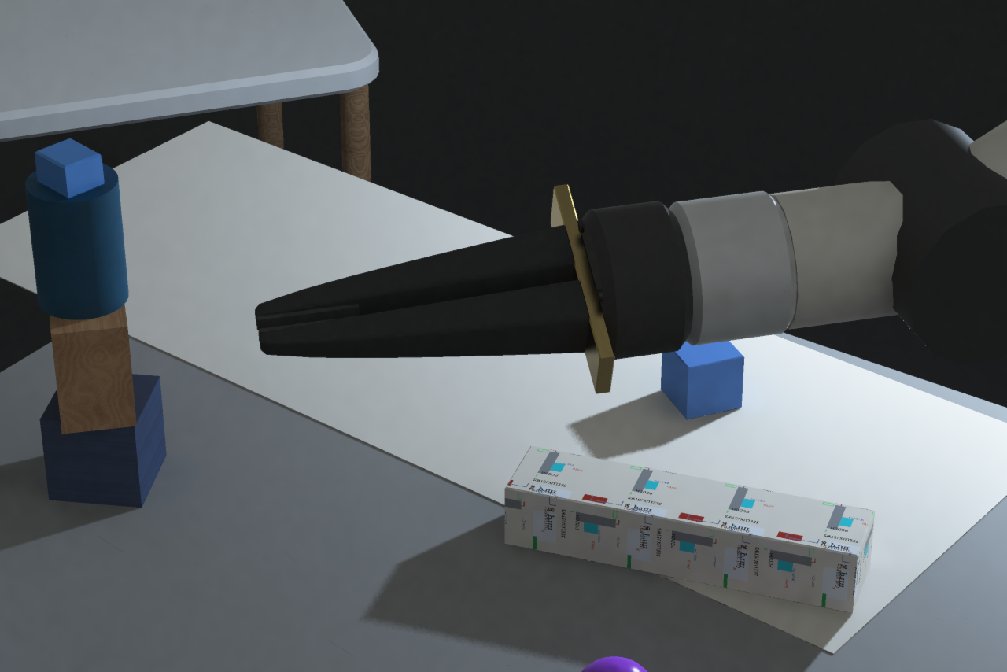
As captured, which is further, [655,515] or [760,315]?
[655,515]

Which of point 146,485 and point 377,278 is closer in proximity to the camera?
point 377,278

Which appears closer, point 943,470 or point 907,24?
point 943,470

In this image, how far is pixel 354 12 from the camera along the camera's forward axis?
143.16 inches

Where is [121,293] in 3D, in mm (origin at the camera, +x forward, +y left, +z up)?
(1367, 207, 23)

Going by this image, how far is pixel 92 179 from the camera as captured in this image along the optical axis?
1330mm

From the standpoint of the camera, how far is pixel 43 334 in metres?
2.861

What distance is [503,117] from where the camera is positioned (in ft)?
10.952

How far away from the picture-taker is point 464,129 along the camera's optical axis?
3308 mm

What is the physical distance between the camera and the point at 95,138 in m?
3.288

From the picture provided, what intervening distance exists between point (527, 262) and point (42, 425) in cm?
50.1

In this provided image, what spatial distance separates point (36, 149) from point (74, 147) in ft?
6.455

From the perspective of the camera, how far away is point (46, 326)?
2874mm

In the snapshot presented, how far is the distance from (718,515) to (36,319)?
5.531ft

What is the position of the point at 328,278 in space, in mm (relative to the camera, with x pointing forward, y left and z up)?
(1633, 114, 38)

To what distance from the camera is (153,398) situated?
1.420 m

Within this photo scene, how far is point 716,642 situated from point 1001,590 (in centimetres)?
16.1
